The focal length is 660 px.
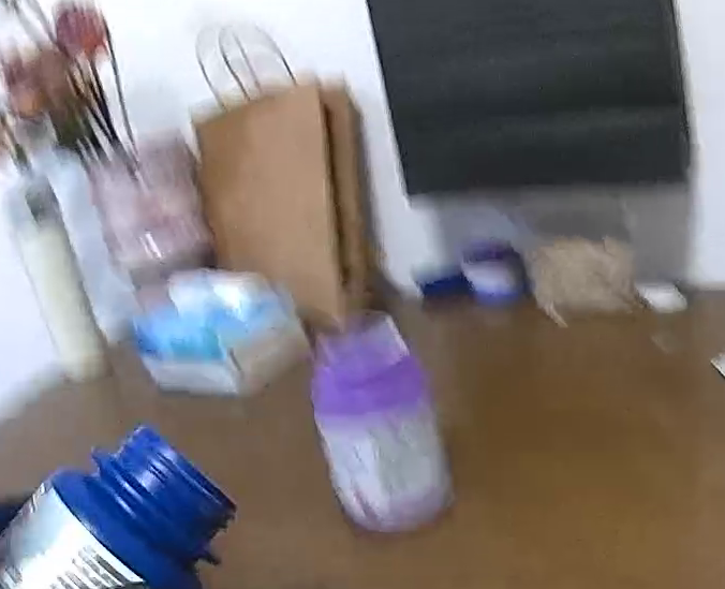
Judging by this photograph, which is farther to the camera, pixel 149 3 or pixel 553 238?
pixel 149 3

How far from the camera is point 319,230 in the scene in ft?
2.212

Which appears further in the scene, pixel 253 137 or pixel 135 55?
pixel 135 55

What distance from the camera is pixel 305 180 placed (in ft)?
2.207

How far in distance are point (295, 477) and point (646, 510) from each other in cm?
22.0

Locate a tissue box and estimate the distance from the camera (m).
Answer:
(220,335), 0.568 m

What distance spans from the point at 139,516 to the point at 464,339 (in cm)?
43.7

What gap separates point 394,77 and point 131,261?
0.378m

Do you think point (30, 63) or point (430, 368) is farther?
point (30, 63)

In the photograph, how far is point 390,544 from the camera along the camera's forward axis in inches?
12.88

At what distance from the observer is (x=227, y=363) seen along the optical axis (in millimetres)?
570

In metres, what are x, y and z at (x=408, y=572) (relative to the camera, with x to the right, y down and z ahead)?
(0.022, 0.136, 0.303)

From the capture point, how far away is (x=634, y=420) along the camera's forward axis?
395 millimetres

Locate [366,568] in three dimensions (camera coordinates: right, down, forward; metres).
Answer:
(0.001, 0.138, 0.314)

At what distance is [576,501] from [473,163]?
1.063ft

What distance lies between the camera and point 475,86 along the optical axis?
0.536m

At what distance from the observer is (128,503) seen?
16.9cm

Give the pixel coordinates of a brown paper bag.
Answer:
(290, 190)

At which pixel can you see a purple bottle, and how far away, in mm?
[381,437], 327 mm

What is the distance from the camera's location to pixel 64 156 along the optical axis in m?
0.754
